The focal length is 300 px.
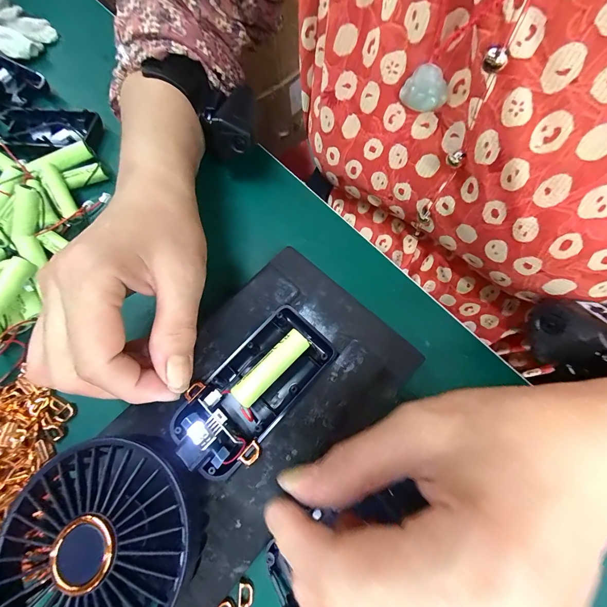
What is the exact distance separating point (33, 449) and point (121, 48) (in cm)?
28.2

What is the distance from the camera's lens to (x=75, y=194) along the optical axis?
0.870 ft

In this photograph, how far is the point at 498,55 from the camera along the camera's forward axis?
130 millimetres

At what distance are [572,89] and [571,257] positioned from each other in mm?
78

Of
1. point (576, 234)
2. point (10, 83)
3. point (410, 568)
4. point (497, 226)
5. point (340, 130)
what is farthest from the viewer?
point (10, 83)

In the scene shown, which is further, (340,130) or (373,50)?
(340,130)

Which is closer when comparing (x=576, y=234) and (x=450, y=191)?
(x=576, y=234)

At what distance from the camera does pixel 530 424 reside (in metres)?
0.100

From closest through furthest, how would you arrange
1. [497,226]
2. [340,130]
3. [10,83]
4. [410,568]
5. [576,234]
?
[410,568], [576,234], [497,226], [340,130], [10,83]

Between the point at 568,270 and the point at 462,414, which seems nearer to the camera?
the point at 462,414

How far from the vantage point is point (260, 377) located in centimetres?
16.6

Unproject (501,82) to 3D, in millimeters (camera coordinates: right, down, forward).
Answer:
(91, -102, 138)

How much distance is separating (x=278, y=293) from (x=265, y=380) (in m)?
0.054

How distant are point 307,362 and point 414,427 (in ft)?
0.242

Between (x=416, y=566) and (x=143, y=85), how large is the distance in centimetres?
30.0

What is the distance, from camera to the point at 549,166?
0.468 ft

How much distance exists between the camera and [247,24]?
0.850ft

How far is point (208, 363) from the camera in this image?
17.7cm

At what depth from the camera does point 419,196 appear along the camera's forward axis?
0.660 feet

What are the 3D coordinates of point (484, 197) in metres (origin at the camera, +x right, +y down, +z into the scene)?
(0.102, -0.059, 0.168)

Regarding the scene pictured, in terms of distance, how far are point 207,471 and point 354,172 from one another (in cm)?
21.4

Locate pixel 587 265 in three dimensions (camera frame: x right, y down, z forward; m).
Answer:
(0.149, -0.020, 0.157)

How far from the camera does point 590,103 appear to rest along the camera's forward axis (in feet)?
0.414
